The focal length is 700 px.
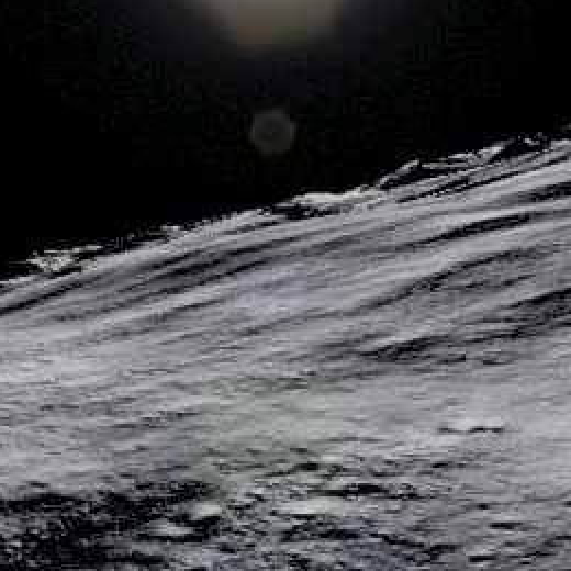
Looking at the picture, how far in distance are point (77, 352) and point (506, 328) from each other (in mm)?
36104

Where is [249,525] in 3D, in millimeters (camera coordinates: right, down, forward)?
(-1078, 6869, 21377)

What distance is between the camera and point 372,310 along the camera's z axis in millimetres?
46420

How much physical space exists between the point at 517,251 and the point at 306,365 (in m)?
24.8

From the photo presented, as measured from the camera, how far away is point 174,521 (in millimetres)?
22773

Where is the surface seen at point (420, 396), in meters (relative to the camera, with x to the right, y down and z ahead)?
(5.32, 4.27, 28.66)

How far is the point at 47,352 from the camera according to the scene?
203ft

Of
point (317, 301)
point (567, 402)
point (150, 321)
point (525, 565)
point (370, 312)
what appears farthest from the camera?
point (150, 321)

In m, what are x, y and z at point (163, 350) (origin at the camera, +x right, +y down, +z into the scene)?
(-8.67, 4.41, 50.49)

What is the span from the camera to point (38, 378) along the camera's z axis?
159ft

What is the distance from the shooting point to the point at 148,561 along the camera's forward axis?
20820 mm

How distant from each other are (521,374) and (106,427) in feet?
61.0

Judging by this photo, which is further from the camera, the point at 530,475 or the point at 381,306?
the point at 381,306

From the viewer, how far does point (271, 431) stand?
93.5 ft

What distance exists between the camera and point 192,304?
241 feet

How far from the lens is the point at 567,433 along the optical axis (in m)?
22.0

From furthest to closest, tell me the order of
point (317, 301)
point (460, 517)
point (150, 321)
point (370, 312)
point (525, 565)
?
1. point (150, 321)
2. point (317, 301)
3. point (370, 312)
4. point (460, 517)
5. point (525, 565)

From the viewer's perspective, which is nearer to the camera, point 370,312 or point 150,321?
point 370,312

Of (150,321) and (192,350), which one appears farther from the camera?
(150,321)

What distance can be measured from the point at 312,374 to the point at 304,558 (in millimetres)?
16154

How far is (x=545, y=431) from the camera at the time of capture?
74.1 ft

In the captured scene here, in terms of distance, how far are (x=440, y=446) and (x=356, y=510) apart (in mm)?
4214

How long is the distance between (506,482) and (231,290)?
56.8 m
